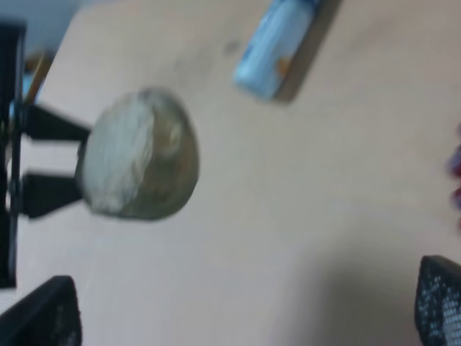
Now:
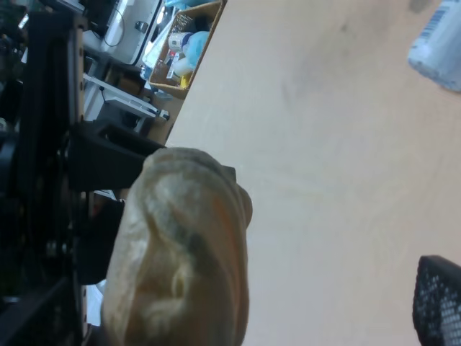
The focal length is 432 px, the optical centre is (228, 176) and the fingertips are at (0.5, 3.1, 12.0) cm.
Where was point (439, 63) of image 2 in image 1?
[255, 77]
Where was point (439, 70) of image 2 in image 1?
[255, 82]
